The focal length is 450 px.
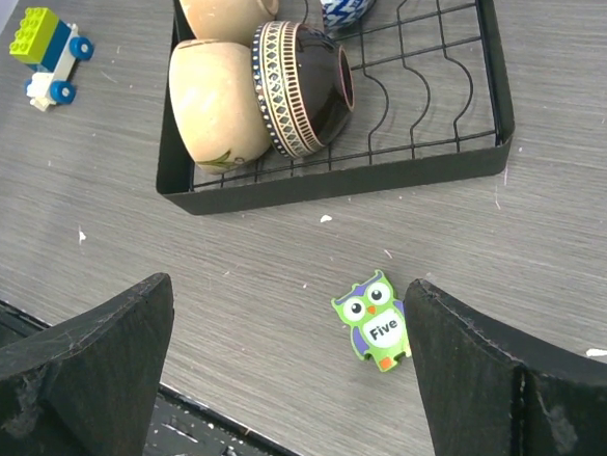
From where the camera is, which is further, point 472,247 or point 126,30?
point 126,30

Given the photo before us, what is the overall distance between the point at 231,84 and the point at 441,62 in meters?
0.183

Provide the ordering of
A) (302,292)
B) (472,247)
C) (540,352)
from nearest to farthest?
(540,352), (472,247), (302,292)

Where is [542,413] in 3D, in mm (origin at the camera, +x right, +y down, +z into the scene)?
(36, 28, 68)

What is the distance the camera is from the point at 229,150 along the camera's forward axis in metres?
0.363

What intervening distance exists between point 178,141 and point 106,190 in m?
0.140

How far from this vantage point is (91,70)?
1.861 feet

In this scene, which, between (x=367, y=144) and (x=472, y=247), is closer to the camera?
(x=472, y=247)

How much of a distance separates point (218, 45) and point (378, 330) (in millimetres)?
256

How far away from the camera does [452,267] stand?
1.175ft

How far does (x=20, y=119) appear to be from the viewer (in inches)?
23.05

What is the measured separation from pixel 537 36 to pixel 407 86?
12.0cm

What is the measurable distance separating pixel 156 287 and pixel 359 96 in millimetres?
329

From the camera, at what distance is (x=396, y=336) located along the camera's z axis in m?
0.338

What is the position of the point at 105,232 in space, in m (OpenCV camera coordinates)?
(-0.216, 0.005, 0.483)

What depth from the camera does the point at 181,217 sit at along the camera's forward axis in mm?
456

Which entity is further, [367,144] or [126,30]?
[126,30]

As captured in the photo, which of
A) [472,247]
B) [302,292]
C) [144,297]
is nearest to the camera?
[144,297]

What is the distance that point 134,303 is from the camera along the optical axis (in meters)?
0.114

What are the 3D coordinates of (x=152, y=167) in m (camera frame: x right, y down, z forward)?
(-0.166, -0.066, 0.489)

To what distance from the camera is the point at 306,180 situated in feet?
1.143

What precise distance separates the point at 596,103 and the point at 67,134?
0.557 m

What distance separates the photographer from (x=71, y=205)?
1.680 ft
